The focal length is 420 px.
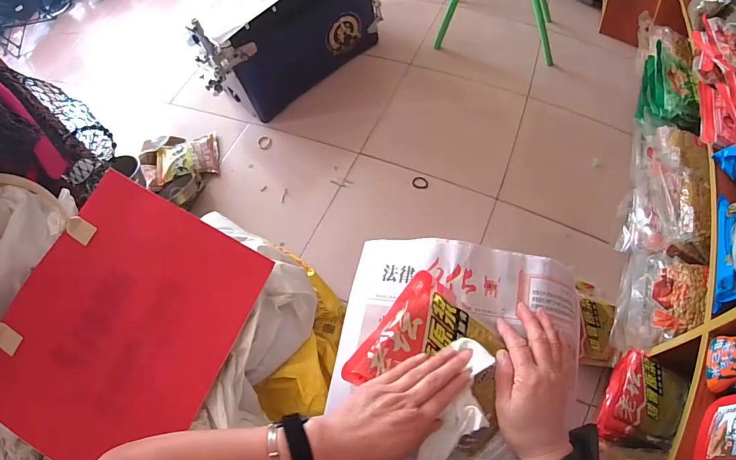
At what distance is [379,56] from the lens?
1298mm

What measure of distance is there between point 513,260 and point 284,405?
20.57 inches

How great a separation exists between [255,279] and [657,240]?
2.718 feet

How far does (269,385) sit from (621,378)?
2.215 feet

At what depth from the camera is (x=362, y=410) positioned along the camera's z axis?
15.17 inches

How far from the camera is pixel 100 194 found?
0.626 m

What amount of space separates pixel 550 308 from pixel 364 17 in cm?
109.2

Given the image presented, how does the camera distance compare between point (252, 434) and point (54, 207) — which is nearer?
point (252, 434)

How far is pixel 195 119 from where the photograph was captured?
127.4 cm

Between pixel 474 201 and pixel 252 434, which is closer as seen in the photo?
pixel 252 434

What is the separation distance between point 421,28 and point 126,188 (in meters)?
1.167

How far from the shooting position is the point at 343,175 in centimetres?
111.4

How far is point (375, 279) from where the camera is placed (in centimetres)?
49.3

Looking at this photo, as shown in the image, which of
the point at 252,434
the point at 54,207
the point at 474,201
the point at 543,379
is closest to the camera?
the point at 252,434

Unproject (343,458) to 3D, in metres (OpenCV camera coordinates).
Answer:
(-0.017, 0.215, 0.349)

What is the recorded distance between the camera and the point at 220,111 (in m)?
1.288

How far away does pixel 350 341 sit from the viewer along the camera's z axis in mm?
473

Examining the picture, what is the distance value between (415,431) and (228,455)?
184 mm

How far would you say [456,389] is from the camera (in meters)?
0.407

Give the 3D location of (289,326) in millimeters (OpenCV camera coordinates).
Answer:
(-143, 179, 743)

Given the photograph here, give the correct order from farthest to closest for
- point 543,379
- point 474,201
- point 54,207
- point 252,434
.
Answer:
point 474,201
point 54,207
point 543,379
point 252,434

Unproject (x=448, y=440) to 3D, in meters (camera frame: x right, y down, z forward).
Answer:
(0.092, 0.222, 0.397)
